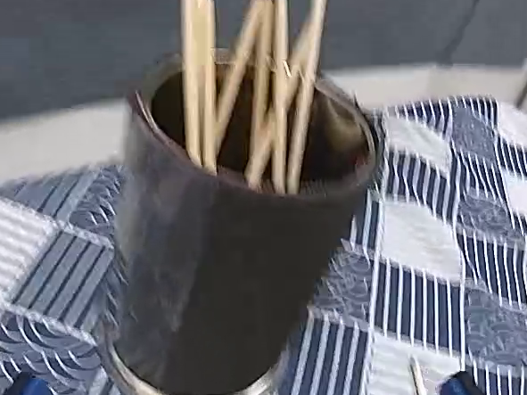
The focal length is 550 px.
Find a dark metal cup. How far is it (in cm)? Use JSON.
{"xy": [220, 265], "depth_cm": 21.0}
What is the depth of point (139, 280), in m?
0.238
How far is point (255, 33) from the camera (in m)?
0.248
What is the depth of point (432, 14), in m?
0.608
